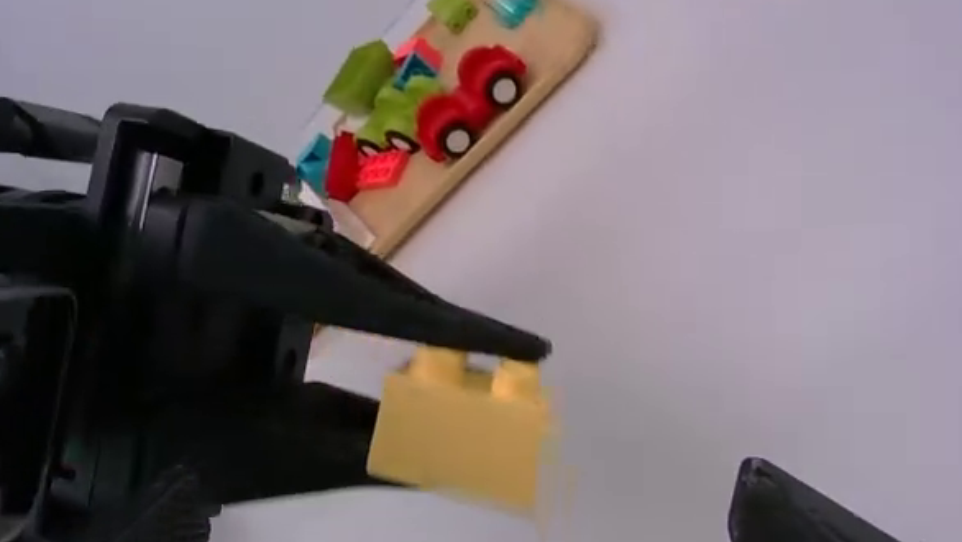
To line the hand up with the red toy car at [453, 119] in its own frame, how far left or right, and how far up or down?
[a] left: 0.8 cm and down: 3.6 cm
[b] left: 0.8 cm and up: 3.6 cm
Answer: a
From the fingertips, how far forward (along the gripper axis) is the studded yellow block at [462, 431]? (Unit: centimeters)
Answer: 2.5 cm
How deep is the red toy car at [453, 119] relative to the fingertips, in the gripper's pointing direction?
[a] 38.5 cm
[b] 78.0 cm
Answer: a
